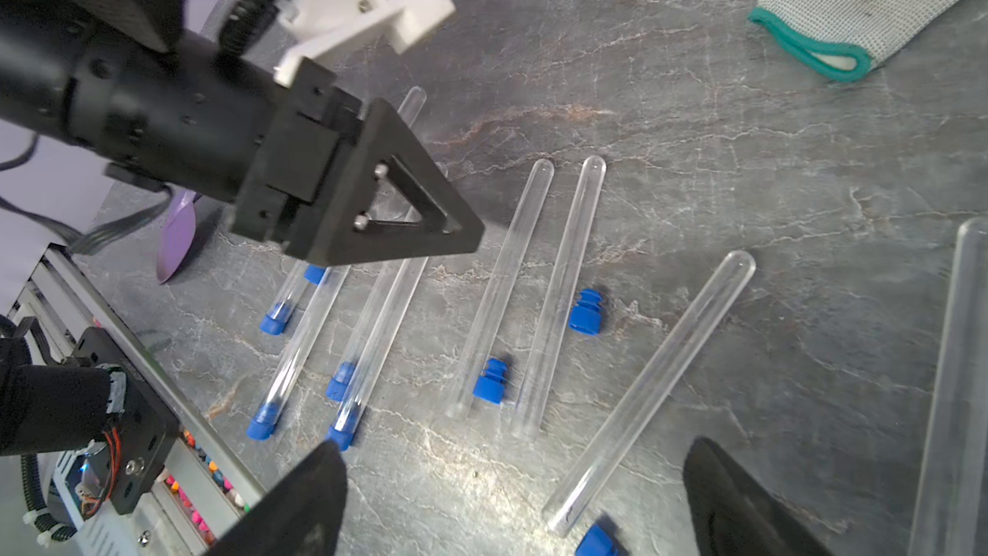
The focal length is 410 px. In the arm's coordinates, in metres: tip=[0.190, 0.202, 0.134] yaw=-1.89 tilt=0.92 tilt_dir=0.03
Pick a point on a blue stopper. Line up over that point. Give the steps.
Blue stopper: at (597, 550)
Going straight down, the gripper lands at: (617, 438)
Offset right in the picture ≈ -0.010 m
Offset up in the picture ≈ -0.041 m
Picture right, in the arm's axes = (cos(yaw), sin(yaw)) = (cos(-1.89), sin(-1.89)) = (-0.314, -0.949)
Picture up, in the arm's axes = (-sin(yaw), cos(yaw)) = (0.949, -0.314)
Move = offset right · picture right + offset up · picture up = -0.010 · (-0.314, -0.949) + (-0.041) · (0.949, -0.314) = (-0.036, 0.022) m
New position = tip + move = (0.190, 0.202) + (-0.036, 0.022) = (0.154, 0.224) m
Length of the move = √((-0.036)² + 0.022²) = 0.042 m
Already lined up (within 0.02 m)? 0.042 ≥ 0.02, so no
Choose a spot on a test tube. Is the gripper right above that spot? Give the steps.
Test tube: at (971, 379)
Going straight down, the gripper lands at: (617, 438)
Offset right in the picture ≈ 0.137 m
Offset up in the picture ≈ 0.022 m
Picture right, in the arm's axes = (cos(yaw), sin(yaw)) = (cos(-1.89), sin(-1.89)) = (-0.314, -0.949)
Picture up, in the arm's axes = (-sin(yaw), cos(yaw)) = (0.949, -0.314)
Move = offset right · picture right + offset up · picture up = 0.137 · (-0.314, -0.949) + 0.022 · (0.949, -0.314) = (-0.022, -0.137) m
New position = tip + move = (0.190, 0.202) + (-0.022, -0.137) = (0.168, 0.065) m
Length of the move = √((-0.022)² + (-0.137)²) = 0.139 m
Lined up (within 0.02 m)? 0.139 ≥ 0.02, so no
